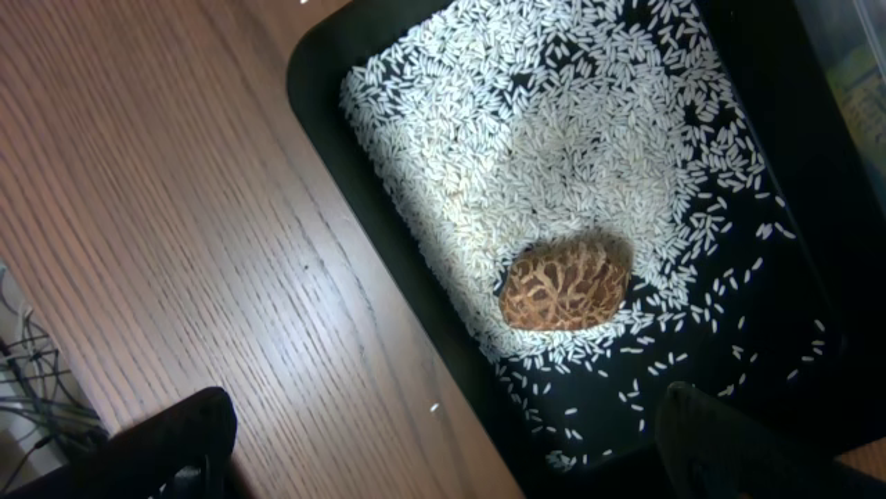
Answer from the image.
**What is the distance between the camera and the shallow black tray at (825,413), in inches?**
The distance between the camera and the shallow black tray comes out to 8.8 in.

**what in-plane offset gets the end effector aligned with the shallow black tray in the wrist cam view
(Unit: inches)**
You point straight at the shallow black tray after moving 7.5 in right and 3.9 in down.

